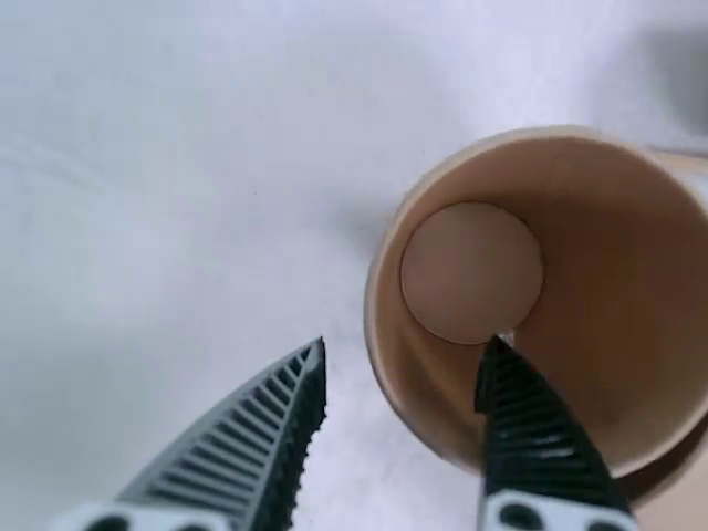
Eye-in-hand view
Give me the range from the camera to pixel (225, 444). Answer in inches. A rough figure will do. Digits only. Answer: 4
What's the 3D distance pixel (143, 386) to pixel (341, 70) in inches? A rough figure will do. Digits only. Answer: 5
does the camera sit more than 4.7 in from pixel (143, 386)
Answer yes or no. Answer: yes
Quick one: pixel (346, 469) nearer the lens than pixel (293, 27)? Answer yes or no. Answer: no
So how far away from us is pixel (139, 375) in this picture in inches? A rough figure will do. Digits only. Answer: 7
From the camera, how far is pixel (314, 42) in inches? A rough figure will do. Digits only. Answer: 6
